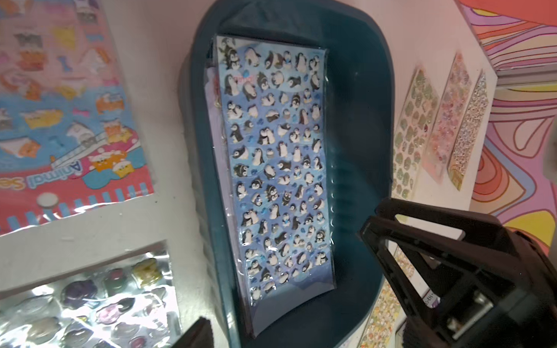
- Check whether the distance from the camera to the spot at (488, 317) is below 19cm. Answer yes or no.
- Yes
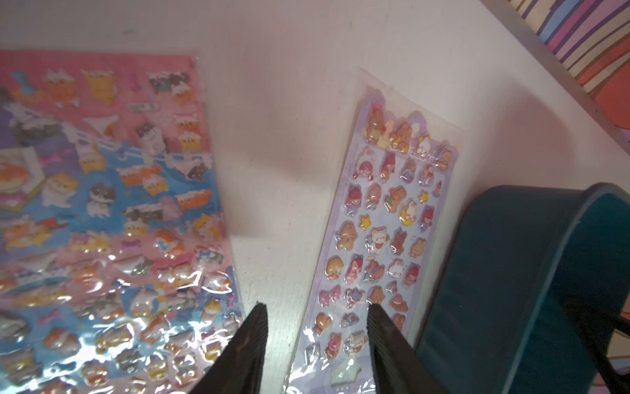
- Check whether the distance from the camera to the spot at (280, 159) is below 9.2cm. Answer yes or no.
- No
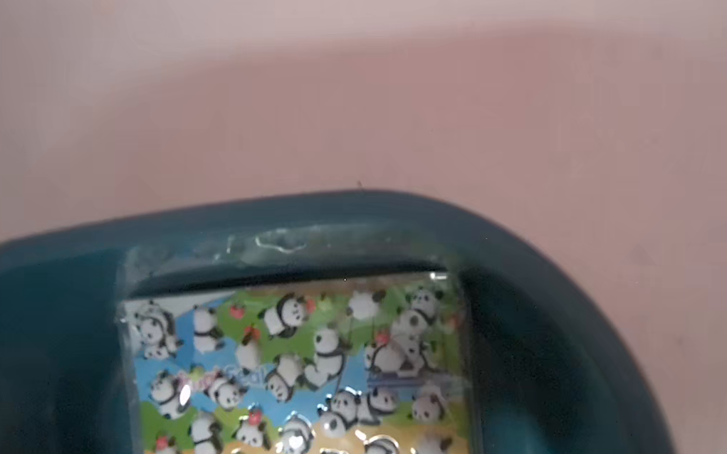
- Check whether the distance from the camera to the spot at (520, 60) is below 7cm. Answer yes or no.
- No
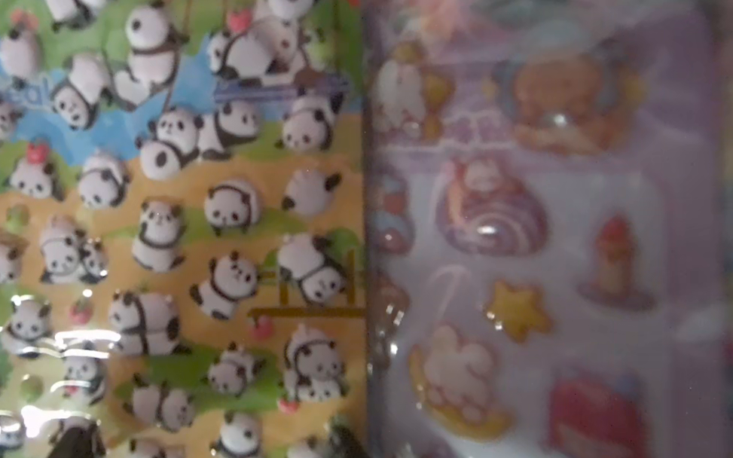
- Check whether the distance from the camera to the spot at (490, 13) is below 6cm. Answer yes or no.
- No
